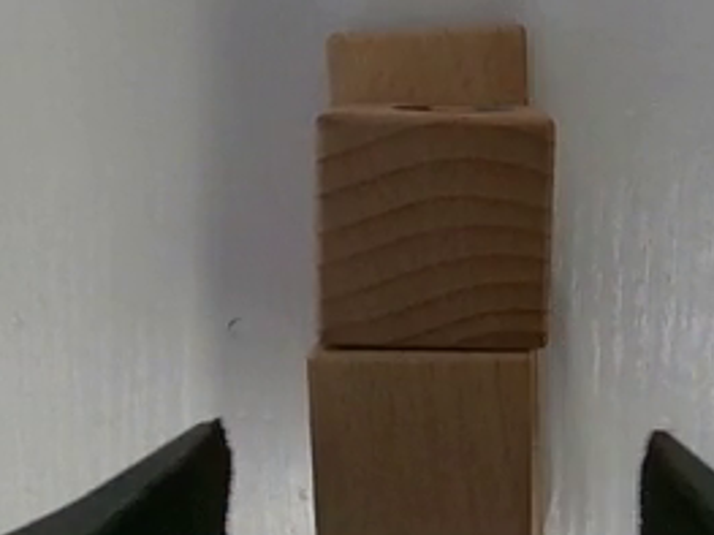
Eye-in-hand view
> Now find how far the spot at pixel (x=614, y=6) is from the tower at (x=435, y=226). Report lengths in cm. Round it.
6
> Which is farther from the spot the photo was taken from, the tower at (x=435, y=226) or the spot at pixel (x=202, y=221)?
spot at pixel (x=202, y=221)
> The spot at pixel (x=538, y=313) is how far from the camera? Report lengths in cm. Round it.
14
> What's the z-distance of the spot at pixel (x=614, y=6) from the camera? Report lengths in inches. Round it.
7
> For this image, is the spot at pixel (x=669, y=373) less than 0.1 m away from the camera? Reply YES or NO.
NO.
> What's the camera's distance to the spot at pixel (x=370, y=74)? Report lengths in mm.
159
